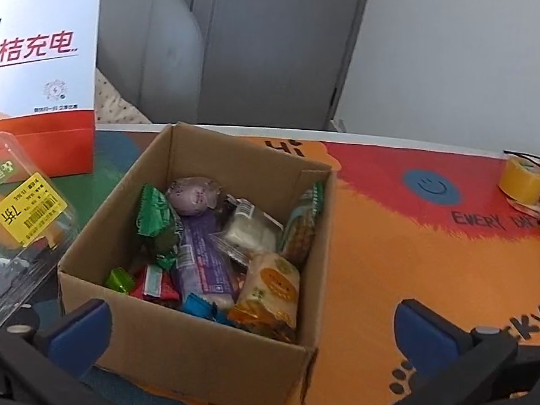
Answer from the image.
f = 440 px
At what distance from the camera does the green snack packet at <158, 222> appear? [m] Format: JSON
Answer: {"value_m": 0.327}
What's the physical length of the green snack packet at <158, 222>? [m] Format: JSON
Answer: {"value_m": 0.055}
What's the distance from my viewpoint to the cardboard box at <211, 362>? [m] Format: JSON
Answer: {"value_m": 0.240}
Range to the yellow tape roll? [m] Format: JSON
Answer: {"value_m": 0.610}
